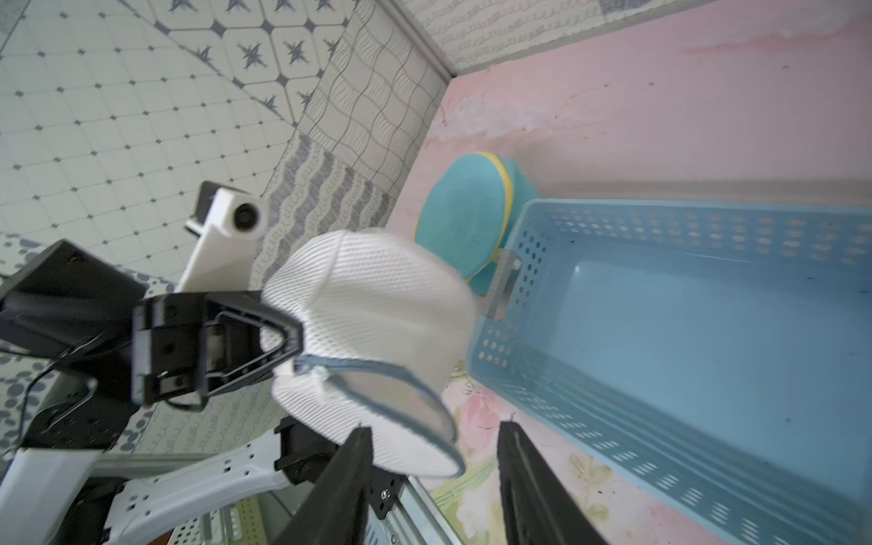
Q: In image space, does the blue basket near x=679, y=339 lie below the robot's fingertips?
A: No.
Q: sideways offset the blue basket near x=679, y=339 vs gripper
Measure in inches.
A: 9.3 in to the right.
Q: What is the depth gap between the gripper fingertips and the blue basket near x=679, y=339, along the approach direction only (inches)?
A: 6.8 in.
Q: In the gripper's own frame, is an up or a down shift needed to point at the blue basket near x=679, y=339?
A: Down.
